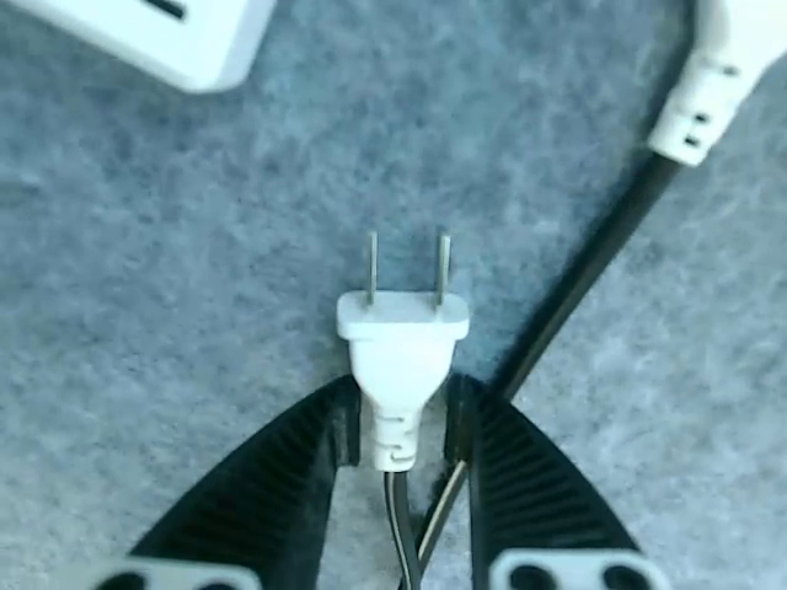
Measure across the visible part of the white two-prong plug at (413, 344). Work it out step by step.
Physical size ≈ 2.3 cm
Edge pixels: (350, 362), (468, 330)
Size in pixels = sqrt((468 - 350)^2 + (362 - 330)^2) = 122 px
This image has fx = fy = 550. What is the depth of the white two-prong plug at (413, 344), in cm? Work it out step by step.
Depth = focal length * physical size / size in pixels = 550 * 2.3 / 122 = 10.4 cm
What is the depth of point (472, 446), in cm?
10.0
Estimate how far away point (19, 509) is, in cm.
14.0
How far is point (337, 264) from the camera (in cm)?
10.7
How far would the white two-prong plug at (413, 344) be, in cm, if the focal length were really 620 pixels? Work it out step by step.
Depth = focal length * physical size / size in pixels = 620 * 2.3 / 122 = 11.7 cm
